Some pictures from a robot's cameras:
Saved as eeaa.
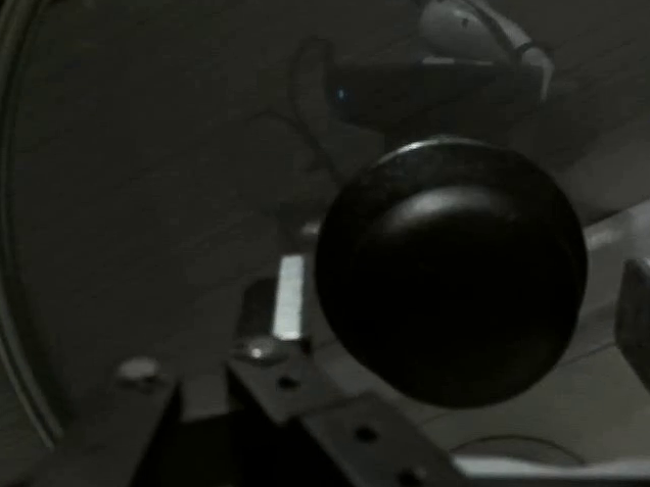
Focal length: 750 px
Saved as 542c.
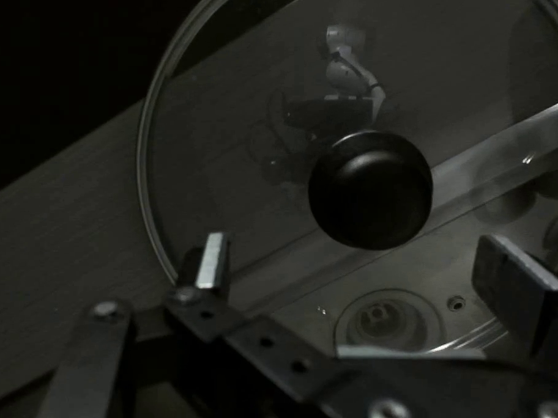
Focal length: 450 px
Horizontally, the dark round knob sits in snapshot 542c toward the right.
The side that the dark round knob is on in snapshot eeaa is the right.
